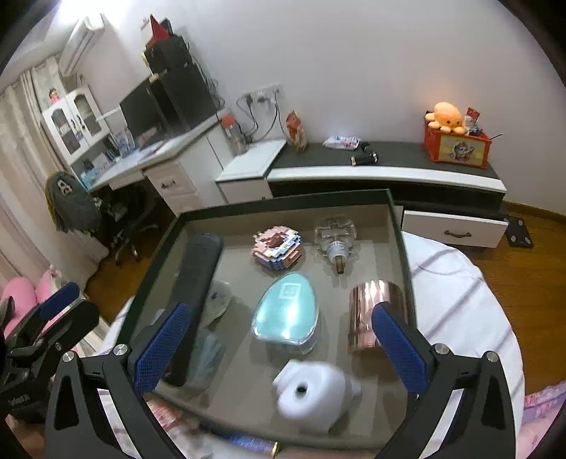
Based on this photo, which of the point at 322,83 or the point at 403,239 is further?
the point at 322,83

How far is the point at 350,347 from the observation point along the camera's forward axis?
146 millimetres

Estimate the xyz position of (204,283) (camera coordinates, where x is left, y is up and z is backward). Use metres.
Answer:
(0.066, -0.036, -0.181)

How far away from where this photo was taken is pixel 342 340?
0.581ft

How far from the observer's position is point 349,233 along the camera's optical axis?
0.23 metres

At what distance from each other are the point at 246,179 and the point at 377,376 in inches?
40.86

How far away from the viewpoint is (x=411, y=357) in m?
0.06

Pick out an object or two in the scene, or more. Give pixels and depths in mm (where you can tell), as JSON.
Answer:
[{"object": "shiny copper-coloured cylinder", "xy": [362, 312], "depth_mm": 152}, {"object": "clear glass bottle", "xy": [334, 234]}, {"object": "striped white cloth", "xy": [460, 304], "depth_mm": 152}, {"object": "shallow dark-rimmed tray", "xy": [393, 227], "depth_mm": 194}, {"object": "pink block-built ring", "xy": [278, 247]}, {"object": "teal egg-shaped case", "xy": [287, 313], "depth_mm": 175}]

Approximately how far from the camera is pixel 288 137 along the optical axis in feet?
3.93

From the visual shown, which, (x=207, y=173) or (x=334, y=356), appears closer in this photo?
(x=334, y=356)

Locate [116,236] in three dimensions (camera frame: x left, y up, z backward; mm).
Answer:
(1402, 50, -1497)

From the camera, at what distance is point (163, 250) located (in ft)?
0.87

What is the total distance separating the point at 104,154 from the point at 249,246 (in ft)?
8.08

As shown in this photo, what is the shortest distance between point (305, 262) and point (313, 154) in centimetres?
95.5

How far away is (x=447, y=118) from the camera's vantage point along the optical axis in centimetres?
60.9

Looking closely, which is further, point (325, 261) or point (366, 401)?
point (325, 261)

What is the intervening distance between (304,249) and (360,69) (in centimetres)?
104.9

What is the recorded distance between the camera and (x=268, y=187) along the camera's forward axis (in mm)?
1056
